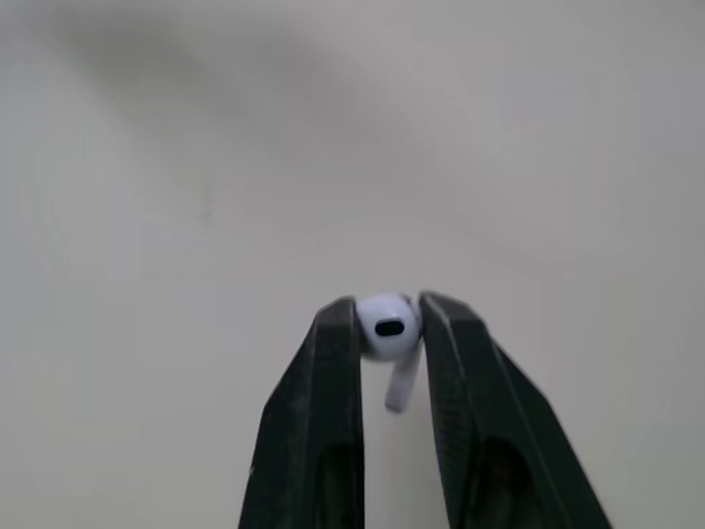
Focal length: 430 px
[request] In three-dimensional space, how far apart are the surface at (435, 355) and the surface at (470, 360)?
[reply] 1.5 cm
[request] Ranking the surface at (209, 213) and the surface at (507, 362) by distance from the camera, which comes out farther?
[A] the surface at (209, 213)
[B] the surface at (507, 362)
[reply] [A]
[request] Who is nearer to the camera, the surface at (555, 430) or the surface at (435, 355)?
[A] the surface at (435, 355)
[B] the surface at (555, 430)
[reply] [B]
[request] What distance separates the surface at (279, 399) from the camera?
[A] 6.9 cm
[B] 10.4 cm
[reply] [A]
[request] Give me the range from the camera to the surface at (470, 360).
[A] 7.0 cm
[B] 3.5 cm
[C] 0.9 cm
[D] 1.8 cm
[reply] [A]
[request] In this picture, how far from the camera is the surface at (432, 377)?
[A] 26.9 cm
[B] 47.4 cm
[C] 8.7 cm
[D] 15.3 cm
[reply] [C]
